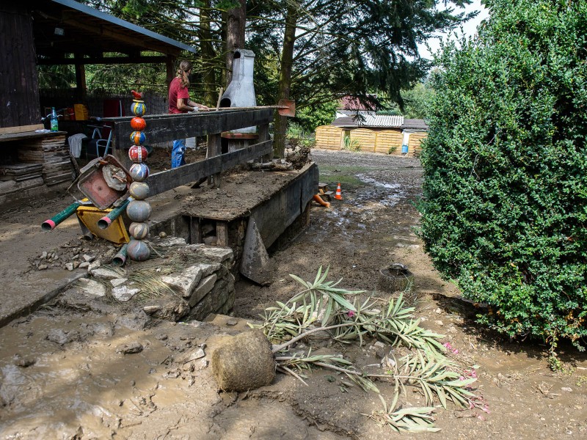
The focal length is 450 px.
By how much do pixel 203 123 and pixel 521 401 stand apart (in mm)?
4641

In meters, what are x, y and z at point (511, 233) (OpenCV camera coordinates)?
(2.00, 0.12, 4.18)

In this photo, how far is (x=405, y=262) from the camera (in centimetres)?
820

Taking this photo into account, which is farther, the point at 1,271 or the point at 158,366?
the point at 1,271

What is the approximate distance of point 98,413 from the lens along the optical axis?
8.30 ft

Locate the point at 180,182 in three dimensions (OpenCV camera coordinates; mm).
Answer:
(-1386, -453, 5562)

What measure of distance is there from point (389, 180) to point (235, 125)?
12.7 meters

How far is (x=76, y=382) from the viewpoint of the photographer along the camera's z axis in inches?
108

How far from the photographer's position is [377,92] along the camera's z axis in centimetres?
1343

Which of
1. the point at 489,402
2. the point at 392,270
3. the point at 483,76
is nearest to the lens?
the point at 489,402

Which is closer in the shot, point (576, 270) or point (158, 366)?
point (158, 366)

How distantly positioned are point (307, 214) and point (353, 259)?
262cm

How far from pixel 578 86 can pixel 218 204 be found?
4.14 metres

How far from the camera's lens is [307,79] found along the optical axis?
1362 centimetres

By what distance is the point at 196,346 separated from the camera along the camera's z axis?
3346 millimetres

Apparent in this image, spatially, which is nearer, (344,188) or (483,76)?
(483,76)

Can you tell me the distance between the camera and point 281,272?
6.92 metres

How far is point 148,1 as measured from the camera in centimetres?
839

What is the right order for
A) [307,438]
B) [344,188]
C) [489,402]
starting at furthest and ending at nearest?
[344,188] > [489,402] > [307,438]

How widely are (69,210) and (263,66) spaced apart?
10504 mm

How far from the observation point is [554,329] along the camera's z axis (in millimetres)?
4125

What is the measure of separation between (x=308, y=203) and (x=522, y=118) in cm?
650

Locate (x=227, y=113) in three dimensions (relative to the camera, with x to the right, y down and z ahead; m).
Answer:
(-0.96, -1.55, 6.60)
